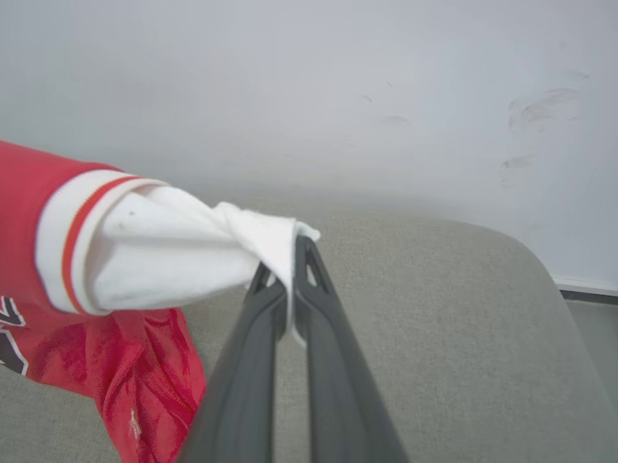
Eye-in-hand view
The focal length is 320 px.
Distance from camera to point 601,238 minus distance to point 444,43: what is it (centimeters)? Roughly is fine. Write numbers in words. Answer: twenty-four centimetres
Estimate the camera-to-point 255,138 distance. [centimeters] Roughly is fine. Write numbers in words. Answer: fifty-two centimetres
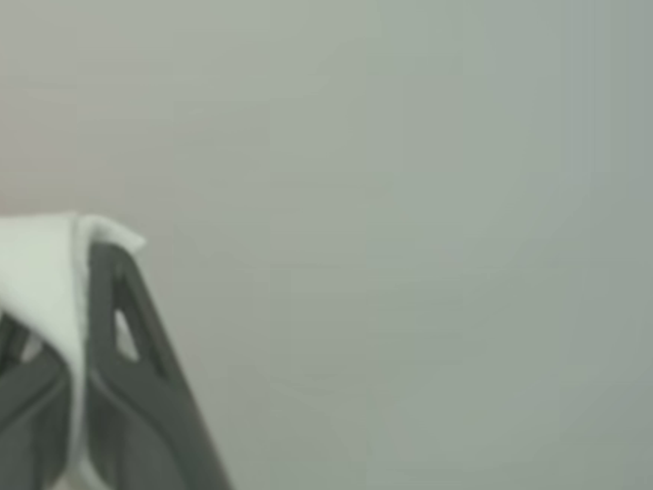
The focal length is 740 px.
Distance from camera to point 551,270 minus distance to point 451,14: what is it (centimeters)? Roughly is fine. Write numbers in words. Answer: six centimetres
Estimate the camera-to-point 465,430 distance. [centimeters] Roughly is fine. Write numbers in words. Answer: thirty-eight centimetres
